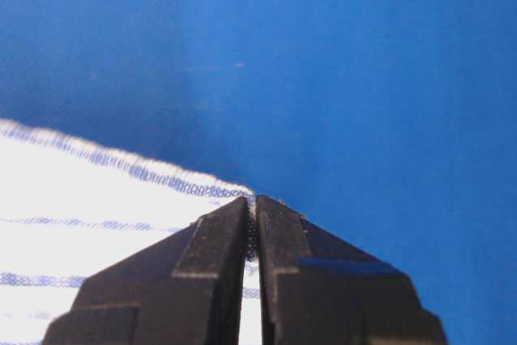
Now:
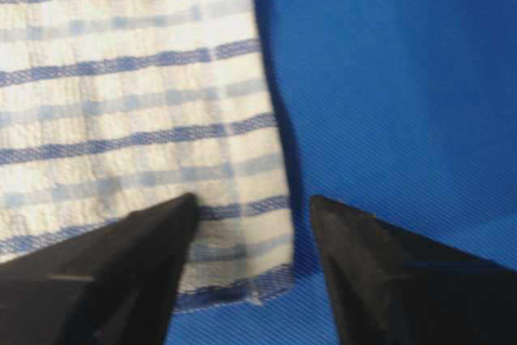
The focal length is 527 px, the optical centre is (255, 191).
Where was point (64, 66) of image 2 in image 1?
[141, 223]
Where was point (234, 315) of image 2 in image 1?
out of view
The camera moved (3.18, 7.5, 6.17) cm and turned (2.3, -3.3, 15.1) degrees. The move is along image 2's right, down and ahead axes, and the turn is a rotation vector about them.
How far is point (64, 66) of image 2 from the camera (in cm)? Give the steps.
Same point in image 1: (141, 223)
Lens distortion: small
With the camera's turn undone = (141, 223) rotated by (-2.3, 3.3, -15.1) degrees = (187, 268)
Shift in y = 268 - 66 = 202 px
Pixels from centre = 268 - 191 = 77 px
Depth = (focal length * move down - pixels from centre * move ahead) / shift = (527 * 7.5 - 77 * 6.17) / 202 = (3952.5 - 475.09) / 202 = 3477.41 / 202 = 17.2 cm
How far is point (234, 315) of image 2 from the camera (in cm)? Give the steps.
Same point in image 1: out of view, so can't triangulate
Depth: about 17.3 cm
